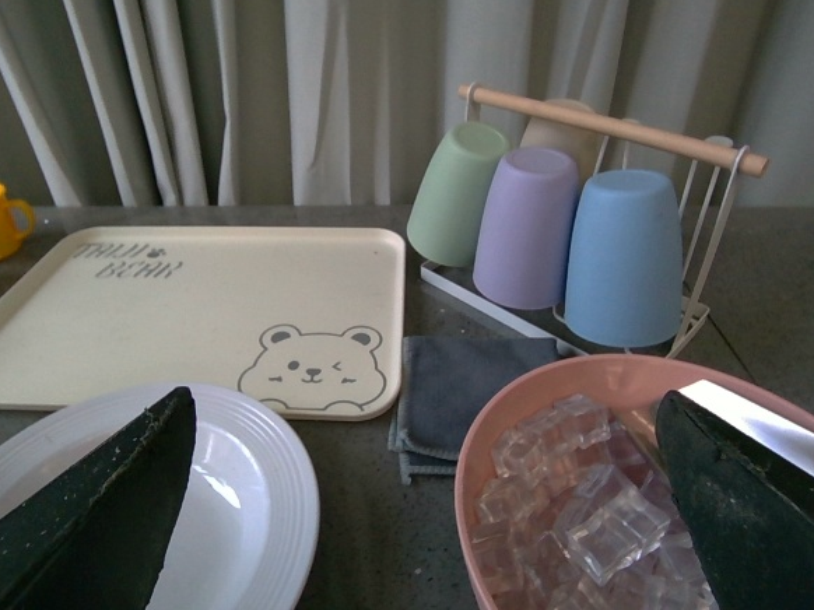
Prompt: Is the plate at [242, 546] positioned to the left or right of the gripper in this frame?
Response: left

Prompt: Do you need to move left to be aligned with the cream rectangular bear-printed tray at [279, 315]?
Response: yes

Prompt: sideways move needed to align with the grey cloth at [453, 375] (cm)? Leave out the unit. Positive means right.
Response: +4.6

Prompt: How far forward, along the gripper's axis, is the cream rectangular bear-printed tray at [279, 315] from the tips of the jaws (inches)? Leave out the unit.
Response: 13.6

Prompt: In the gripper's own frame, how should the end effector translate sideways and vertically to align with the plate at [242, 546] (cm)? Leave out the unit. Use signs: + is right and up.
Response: -8.6, -21.7

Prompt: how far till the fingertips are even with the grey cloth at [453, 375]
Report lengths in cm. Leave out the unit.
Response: 24.9

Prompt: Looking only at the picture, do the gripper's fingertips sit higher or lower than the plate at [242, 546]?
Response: higher

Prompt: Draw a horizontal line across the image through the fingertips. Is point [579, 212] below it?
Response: no

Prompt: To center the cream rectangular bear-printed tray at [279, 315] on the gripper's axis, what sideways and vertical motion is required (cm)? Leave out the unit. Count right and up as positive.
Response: -10.1, -21.0

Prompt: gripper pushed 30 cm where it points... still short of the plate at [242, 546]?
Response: no

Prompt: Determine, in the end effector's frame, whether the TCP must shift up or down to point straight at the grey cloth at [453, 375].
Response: down

